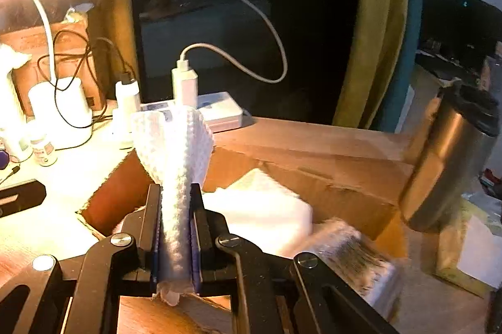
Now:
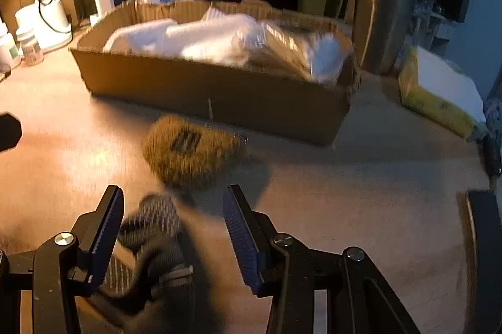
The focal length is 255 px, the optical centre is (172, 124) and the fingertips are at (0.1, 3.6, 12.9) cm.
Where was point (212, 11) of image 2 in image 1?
[260, 175]
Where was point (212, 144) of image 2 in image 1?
out of view
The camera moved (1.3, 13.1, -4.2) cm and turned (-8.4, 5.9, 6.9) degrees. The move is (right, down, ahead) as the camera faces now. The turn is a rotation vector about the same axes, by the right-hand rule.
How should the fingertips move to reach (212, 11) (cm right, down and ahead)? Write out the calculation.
Match in image 1: (260, 175)
Lens distortion: too large to triangulate
Depth by eye ≈ 25.8 cm
Right of the camera ≈ 4.4 cm
Down from the camera ≈ -12.4 cm
Offset = (right, down, depth) - fingertips = (4.4, -12.4, 25.8) - (0.1, 3.6, 12.9) = (4.3, -16.0, 12.9) cm
Would closing now pinch that exact spot? no
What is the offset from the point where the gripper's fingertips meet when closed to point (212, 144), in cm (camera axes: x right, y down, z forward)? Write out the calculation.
Match in image 1: out of view, so can't triangulate
Depth by eye ≈ 17.3 cm
Right of the camera = (x - centre x) * depth / focal length = (212 - 172) * 17.3 / 255 = 2.7 cm
Down from the camera = (y - centre y) * depth / focal length = (144 - 124) * 17.3 / 255 = 1.4 cm
Offset = (right, down, depth) - fingertips = (2.7, 1.4, 17.3) - (0.1, 3.6, 12.9) = (2.6, -2.2, 4.4) cm
Would closing now pinch that exact spot? no
